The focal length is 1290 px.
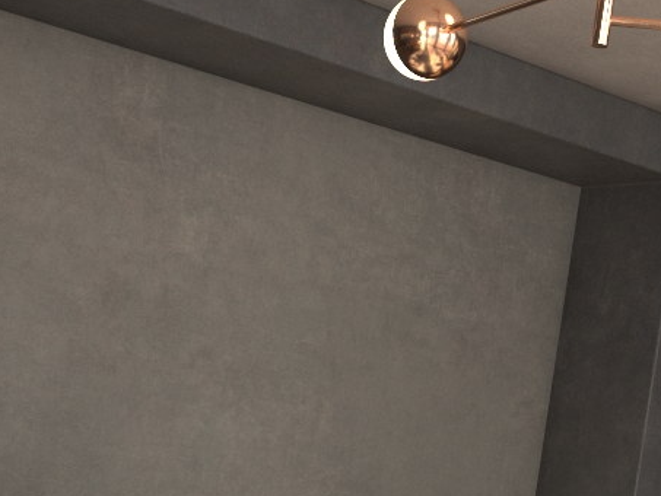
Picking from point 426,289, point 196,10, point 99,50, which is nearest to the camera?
point 196,10

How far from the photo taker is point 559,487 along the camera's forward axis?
725cm

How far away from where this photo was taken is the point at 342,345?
6618 mm

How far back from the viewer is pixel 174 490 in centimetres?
604

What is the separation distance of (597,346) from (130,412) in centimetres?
277

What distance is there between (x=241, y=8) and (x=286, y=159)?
1.14m

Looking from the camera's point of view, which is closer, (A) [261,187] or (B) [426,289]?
(A) [261,187]

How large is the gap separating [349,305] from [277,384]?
1.91 feet

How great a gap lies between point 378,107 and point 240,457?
1.82 metres

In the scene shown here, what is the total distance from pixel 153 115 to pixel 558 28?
1835 millimetres

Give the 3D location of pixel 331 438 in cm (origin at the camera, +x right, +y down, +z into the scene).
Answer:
(1, 97, 657)

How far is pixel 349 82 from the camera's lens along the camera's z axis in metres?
5.98

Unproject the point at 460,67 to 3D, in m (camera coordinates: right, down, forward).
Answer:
(0.60, -0.81, 6.11)

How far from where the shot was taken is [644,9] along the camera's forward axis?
5.36m

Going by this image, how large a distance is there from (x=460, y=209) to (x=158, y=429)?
2.13 meters

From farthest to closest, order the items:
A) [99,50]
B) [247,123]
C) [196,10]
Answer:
[247,123] → [99,50] → [196,10]

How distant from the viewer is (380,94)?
611cm

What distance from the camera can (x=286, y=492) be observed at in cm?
641

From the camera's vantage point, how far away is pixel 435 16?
2965 millimetres

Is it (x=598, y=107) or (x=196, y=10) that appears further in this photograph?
(x=598, y=107)

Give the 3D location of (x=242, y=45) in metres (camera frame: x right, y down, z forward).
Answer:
(-0.37, -0.83, 5.63)

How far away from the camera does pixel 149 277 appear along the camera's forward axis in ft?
19.7

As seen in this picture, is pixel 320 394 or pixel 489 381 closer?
pixel 320 394
